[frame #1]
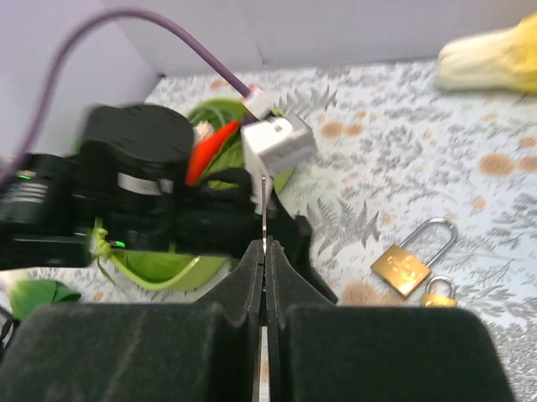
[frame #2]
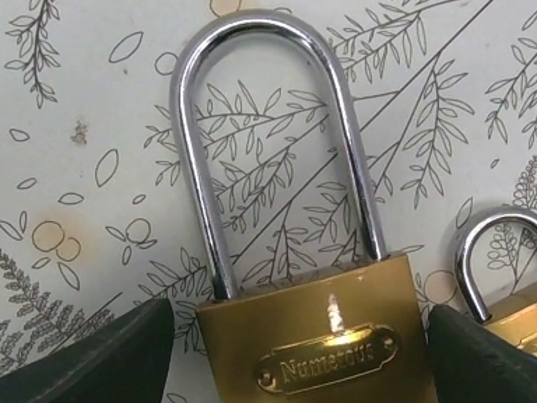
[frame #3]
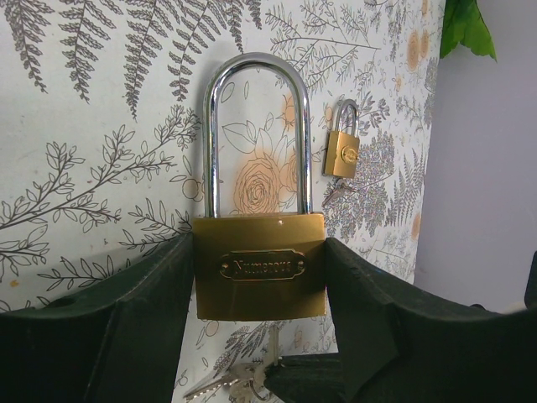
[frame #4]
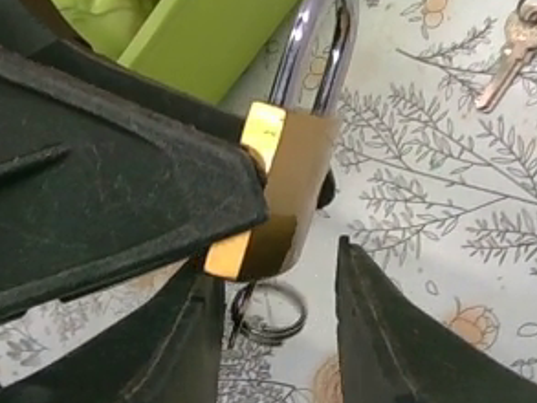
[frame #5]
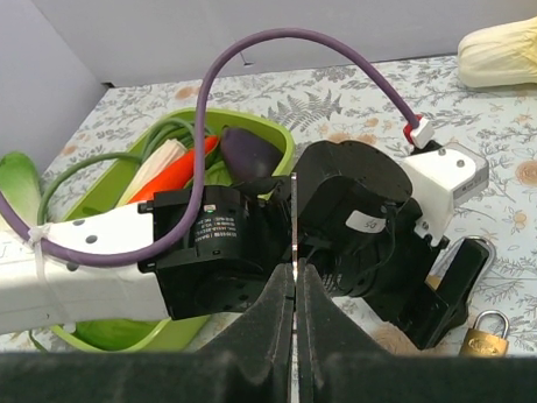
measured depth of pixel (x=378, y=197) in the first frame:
48.8 cm
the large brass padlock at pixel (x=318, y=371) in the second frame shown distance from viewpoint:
13.4 cm
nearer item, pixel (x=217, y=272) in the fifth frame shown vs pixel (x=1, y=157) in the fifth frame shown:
pixel (x=217, y=272) in the fifth frame shown
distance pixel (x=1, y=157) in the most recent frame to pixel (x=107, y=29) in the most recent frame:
32.1 cm
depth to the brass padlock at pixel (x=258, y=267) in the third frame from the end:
13.7 cm
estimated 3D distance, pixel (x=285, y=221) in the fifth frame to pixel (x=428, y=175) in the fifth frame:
11.3 cm
